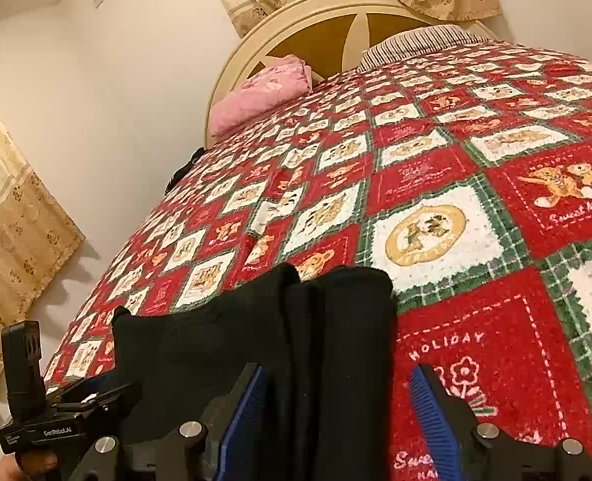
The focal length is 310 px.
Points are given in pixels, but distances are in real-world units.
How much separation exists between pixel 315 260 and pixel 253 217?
217 millimetres

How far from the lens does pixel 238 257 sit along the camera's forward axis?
0.346 m

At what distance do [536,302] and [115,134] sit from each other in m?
2.442

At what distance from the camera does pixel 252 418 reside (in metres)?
0.086

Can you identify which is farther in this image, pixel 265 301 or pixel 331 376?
pixel 265 301

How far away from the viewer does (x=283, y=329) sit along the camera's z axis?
141 millimetres

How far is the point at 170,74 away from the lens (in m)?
1.770

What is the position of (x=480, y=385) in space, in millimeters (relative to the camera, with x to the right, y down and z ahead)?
(65, 50, 86)

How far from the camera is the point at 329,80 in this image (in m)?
1.514

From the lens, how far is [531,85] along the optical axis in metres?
0.357

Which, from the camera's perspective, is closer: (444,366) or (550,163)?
(444,366)

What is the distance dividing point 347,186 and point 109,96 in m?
2.446

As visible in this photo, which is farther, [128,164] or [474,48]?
[128,164]

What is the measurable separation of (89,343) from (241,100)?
1330 millimetres

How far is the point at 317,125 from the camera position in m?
0.690

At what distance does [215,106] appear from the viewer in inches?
61.80

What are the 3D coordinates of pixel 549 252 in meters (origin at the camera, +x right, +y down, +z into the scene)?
(0.107, 0.001, 0.099)

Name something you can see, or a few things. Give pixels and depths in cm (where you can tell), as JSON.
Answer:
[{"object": "striped pillow", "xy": [424, 43], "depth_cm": 113.3}, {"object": "pink pillow", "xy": [264, 93], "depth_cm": 138.9}, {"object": "pants", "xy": [284, 344], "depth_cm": 13.6}, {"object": "cream headboard", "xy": [334, 13]}]
